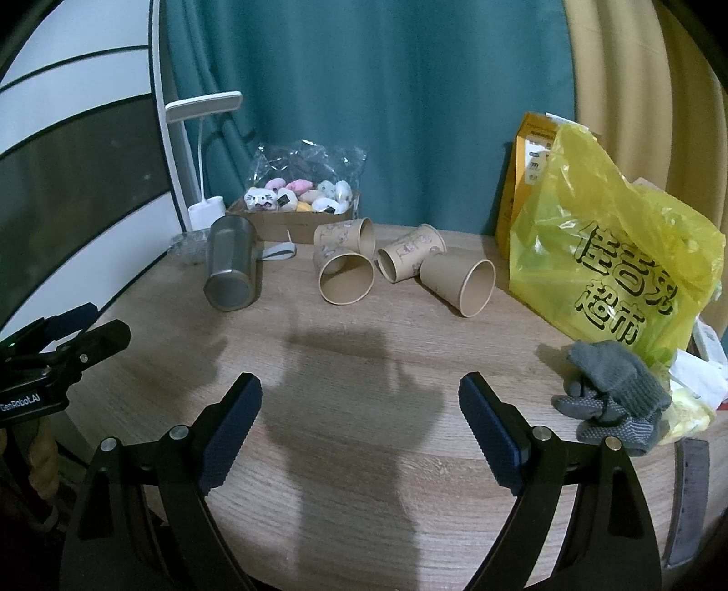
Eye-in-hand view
Question: Depth of pixel 478,347 from the viewer (cm)? Leave out the unit.
Answer: 29.8

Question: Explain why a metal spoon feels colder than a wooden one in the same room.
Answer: Metal conducts heat away from your hand faster than wood does.

Question: Would you say pixel 488,127 or pixel 399,364 is farther from the camera?
Answer: pixel 488,127

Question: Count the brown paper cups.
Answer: Four

Question: I'd like the distance from the camera to pixel 223,285. (in cm) Leave out the unit.
Answer: 32.9

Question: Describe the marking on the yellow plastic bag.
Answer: Large black Chinese characters

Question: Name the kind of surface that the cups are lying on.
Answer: A light wood-grain tabletop

